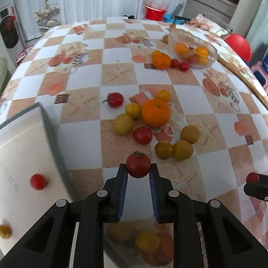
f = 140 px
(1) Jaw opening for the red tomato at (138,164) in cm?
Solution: 2.1
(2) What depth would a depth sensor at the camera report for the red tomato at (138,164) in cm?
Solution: 10.7
